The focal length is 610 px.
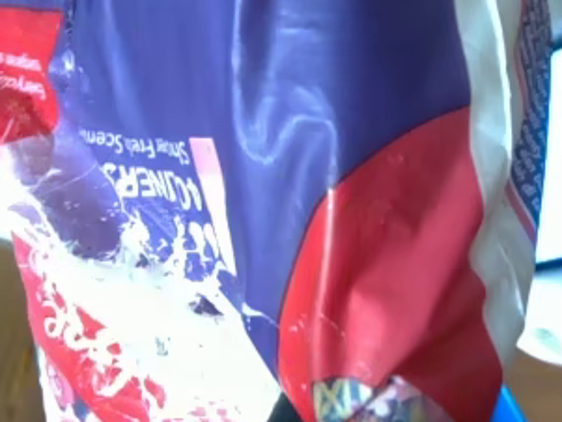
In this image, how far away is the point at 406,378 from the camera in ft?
0.194

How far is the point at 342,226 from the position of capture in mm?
61

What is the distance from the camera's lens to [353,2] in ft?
0.195

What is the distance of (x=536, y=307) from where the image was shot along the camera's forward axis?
20.8cm

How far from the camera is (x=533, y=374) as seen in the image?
0.271m

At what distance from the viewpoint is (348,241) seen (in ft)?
0.199

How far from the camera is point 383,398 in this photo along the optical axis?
0.059 m

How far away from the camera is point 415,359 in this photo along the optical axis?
2.33 inches
